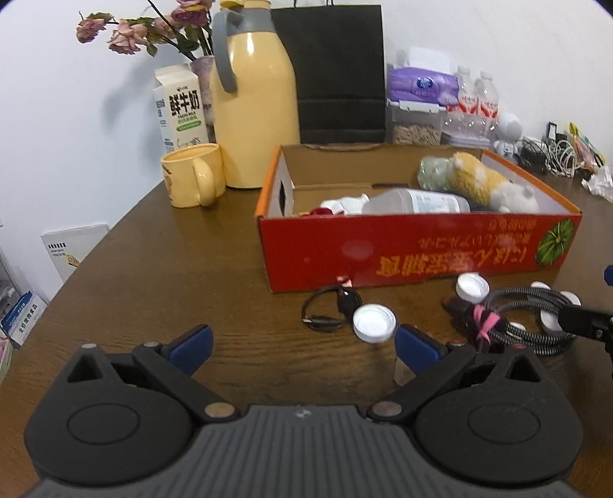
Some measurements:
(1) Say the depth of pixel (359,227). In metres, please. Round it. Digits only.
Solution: 0.19
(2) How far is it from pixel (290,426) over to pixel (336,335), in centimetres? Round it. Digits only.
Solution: 15
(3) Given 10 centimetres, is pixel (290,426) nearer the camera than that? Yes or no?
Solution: yes
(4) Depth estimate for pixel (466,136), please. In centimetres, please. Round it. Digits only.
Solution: 50
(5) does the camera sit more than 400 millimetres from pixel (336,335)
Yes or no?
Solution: no
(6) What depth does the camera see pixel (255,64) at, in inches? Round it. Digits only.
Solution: 13
